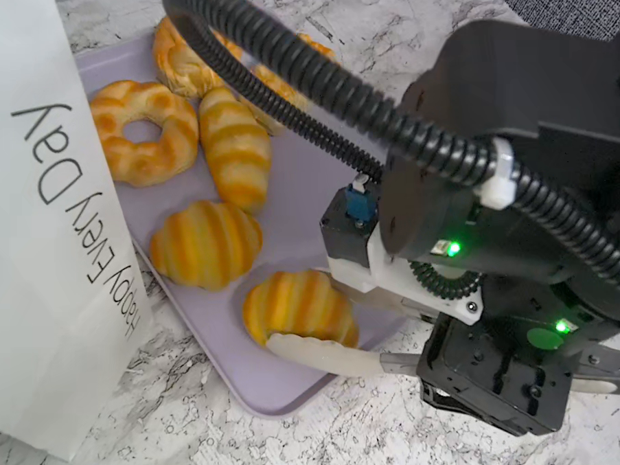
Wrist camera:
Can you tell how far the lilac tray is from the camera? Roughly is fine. Depth: 36 centimeters.
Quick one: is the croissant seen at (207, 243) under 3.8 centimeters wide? Nope.
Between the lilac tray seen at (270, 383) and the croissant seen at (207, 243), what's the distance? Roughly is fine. Around 11 centimeters, point to point.
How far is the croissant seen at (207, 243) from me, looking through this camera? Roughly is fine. It's about 35 centimeters away.
